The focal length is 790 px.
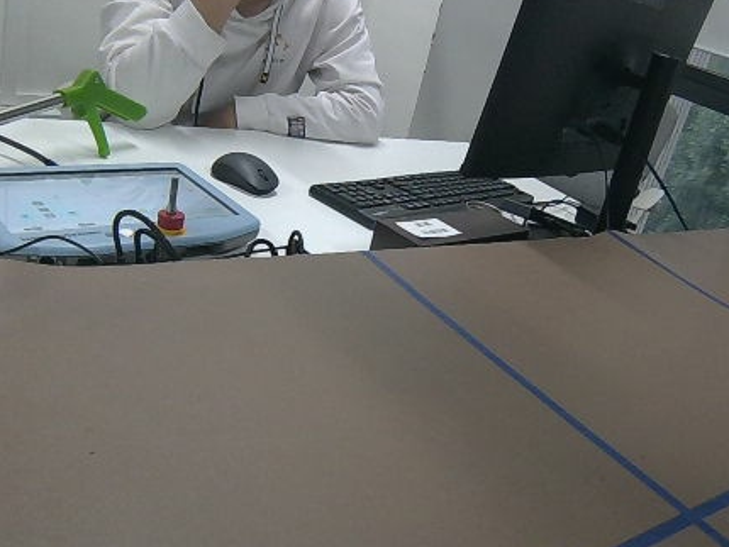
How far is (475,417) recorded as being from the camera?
55.7cm

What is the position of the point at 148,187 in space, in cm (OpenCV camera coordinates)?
(-27.3, -11.0, 102.6)

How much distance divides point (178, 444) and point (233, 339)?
0.13m

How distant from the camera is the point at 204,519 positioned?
0.42m

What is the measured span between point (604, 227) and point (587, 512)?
0.77m

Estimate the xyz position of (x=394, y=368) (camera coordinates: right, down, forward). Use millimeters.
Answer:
(23, 72, 596)

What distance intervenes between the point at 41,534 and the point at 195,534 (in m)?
0.07

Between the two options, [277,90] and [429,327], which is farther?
[277,90]

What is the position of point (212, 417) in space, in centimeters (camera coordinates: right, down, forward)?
(-9.2, 8.8, 49.3)

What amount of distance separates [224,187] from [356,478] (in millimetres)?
763

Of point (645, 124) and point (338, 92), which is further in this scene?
point (338, 92)

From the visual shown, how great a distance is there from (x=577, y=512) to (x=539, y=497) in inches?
0.96

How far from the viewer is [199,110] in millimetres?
1475

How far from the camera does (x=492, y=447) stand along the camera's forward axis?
528 mm

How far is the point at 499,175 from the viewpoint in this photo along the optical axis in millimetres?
1032

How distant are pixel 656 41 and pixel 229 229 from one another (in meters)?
0.67

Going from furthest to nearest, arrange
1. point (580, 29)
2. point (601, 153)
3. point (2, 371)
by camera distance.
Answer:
1. point (601, 153)
2. point (580, 29)
3. point (2, 371)

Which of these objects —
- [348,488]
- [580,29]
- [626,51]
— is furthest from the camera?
[626,51]

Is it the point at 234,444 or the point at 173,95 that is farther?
the point at 173,95

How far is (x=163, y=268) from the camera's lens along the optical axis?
658 mm

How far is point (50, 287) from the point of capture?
594 mm

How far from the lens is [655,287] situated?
0.89m

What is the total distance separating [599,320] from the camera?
0.76m
